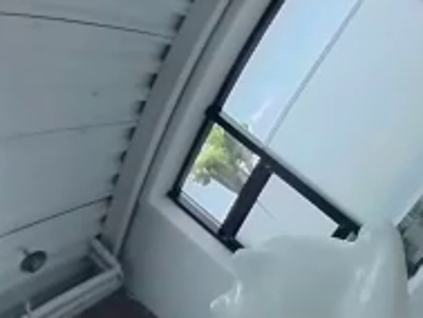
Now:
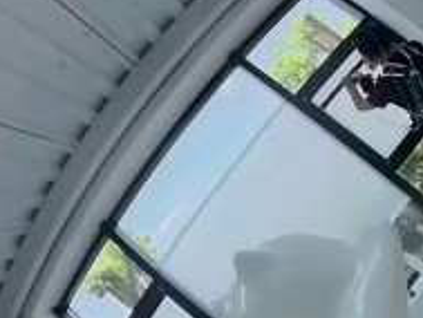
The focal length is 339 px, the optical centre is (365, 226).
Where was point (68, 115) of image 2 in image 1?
[163, 7]
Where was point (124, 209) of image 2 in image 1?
[227, 93]
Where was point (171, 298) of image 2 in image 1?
[277, 176]
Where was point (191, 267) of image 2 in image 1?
[295, 145]
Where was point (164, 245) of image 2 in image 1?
[268, 125]
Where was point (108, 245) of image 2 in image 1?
[214, 129]
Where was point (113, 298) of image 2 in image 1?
[218, 184]
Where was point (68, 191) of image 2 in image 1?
[171, 81]
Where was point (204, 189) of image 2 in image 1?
[304, 67]
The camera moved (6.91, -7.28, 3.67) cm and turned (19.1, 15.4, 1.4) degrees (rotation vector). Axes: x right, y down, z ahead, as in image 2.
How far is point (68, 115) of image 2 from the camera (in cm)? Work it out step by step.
Same point in image 1: (163, 7)
Lens distortion: too large to triangulate
Estimated depth ≈ 162.0 cm
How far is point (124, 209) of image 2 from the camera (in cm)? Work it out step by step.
Same point in image 1: (227, 93)
Lens distortion: too large to triangulate
Estimated depth ≈ 220.5 cm
